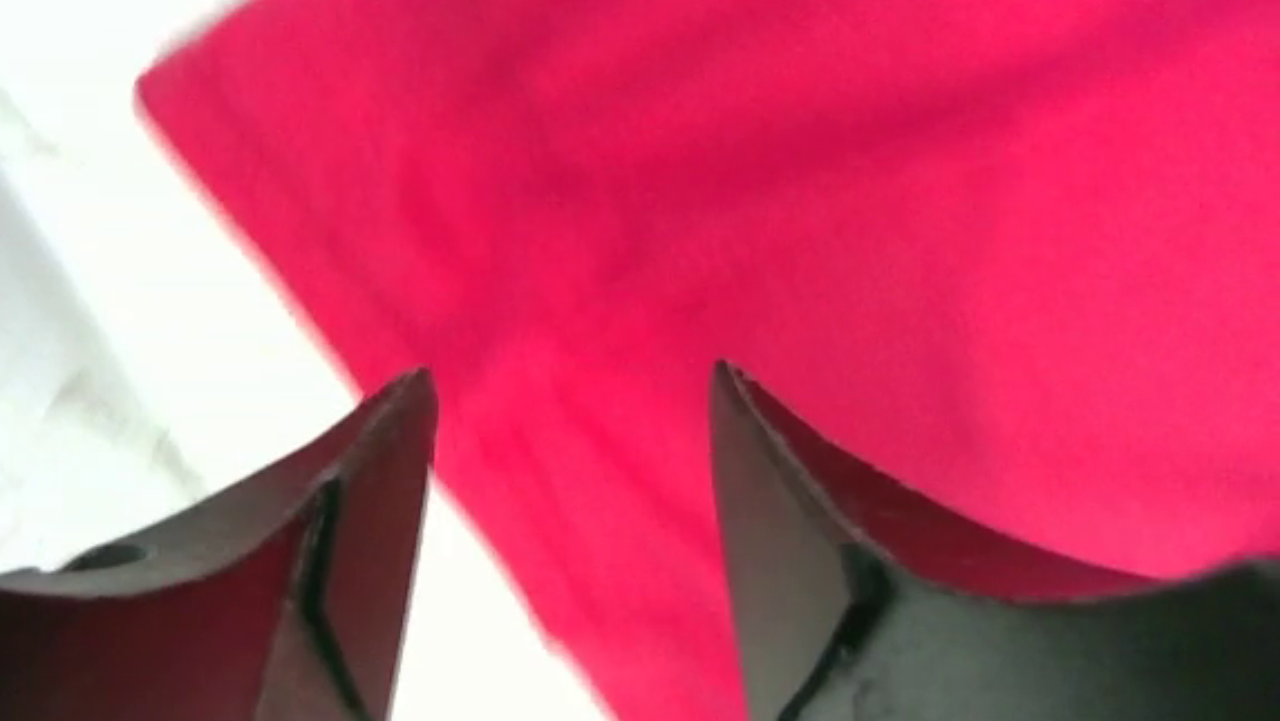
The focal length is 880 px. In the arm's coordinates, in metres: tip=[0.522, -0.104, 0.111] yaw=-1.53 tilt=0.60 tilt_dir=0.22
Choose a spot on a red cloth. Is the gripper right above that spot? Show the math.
Red cloth: pixel (844, 66)
Spot straight below the gripper: (610, 256)
Error right in the image: about 0.055 m
Error up in the image: about 0.049 m
Image right, in the arm's axes = (cos(yaw), sin(yaw)) = (cos(-1.53), sin(-1.53)) = (0.041, -0.999)
Image up, in the arm's axes = (-sin(yaw), cos(yaw)) = (0.999, 0.041)
Move = error right * image right + error up * image up = 0.055 * (0.041, -0.999) + 0.049 * (0.999, 0.041) = (0.051, -0.053) m
Goal = tip + move = (0.522, -0.104) + (0.051, -0.053) = (0.573, -0.157) m
Distance to move = sqrt(0.051^2 + (-0.053)^2) = 0.074 m
Lined up (within 0.02 m)? 0.074 >= 0.02, so no
